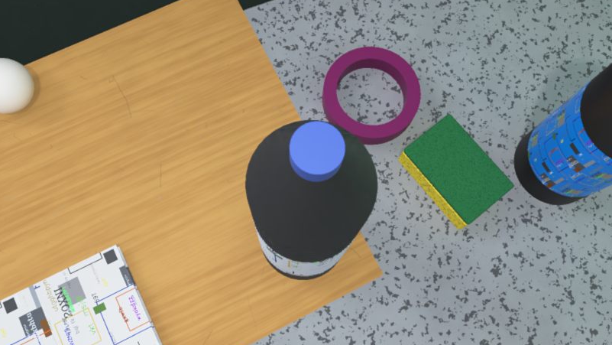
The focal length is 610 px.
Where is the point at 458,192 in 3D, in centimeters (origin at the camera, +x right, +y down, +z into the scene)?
(15.2, 2.0, 60.9)

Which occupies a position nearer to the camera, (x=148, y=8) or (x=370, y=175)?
(x=370, y=175)

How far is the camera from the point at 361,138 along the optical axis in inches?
25.26

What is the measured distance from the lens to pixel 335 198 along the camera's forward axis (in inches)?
14.27

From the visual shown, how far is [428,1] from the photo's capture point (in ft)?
2.313

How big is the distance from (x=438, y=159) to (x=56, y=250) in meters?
0.395

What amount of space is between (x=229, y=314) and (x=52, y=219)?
0.207m

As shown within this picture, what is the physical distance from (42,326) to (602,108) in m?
0.533

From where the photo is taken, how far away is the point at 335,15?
697 mm

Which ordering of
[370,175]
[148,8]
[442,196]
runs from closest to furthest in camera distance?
[370,175]
[442,196]
[148,8]

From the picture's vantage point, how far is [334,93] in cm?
64.6

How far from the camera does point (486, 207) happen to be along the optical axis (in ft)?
1.986

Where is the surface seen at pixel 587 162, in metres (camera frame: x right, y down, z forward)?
(0.243, -0.009, 0.526)

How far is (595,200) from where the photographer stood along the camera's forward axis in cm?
65.0

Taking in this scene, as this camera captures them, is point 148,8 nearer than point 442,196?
No

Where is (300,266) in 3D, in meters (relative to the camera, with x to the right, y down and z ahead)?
(-0.004, 0.076, 0.497)

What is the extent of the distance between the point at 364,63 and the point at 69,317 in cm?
39.7

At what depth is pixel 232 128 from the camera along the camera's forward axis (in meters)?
0.657

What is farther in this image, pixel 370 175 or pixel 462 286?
pixel 462 286

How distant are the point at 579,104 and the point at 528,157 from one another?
0.115m

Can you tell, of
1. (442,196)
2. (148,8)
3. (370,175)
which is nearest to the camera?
(370,175)

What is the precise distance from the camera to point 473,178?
0.613m

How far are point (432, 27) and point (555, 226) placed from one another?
0.844 ft
